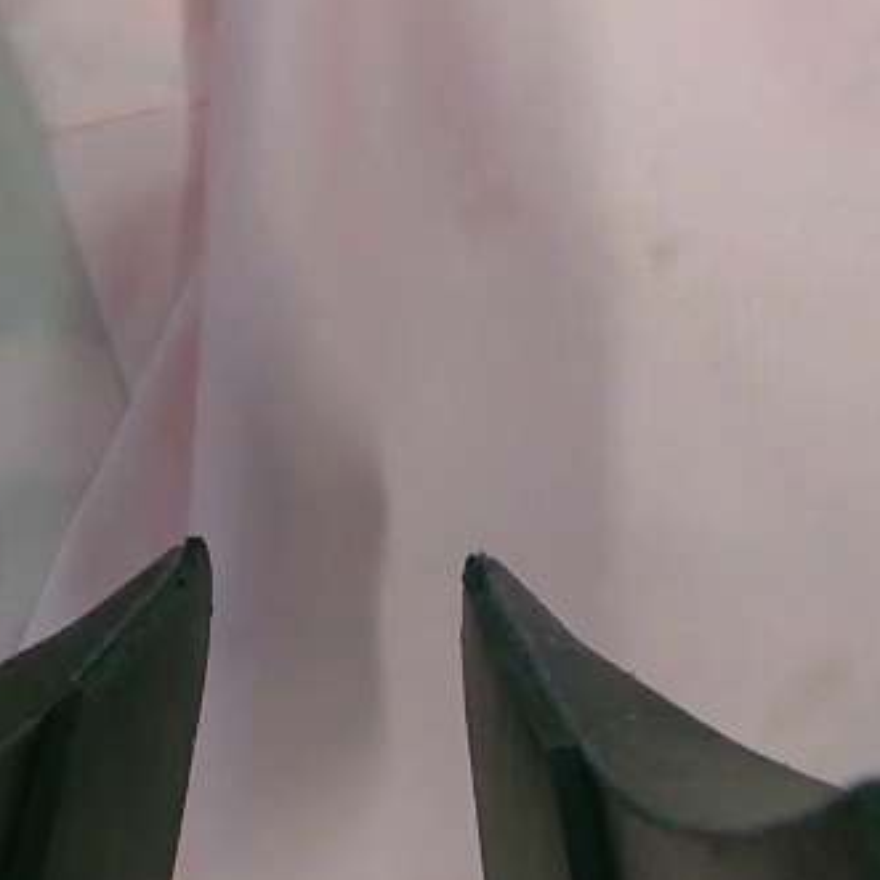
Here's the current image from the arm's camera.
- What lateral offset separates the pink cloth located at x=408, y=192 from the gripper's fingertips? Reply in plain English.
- Measured left/right from the fingertips, the pink cloth located at x=408, y=192 sits 1.1 centimeters right.
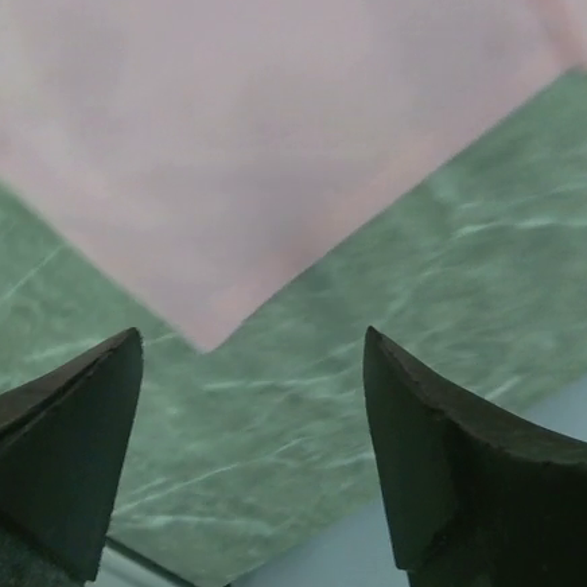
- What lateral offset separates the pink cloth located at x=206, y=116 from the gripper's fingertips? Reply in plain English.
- Measured left/right from the fingertips, the pink cloth located at x=206, y=116 sits 2.5 centimeters left.
